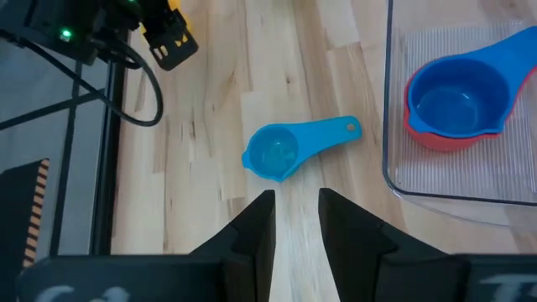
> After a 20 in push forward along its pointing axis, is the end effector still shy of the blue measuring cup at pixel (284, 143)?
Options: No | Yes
No
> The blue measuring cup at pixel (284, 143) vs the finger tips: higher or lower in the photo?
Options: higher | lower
higher
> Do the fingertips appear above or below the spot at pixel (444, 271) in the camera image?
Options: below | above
above
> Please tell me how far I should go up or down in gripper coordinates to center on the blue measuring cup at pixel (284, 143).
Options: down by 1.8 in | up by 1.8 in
down by 1.8 in
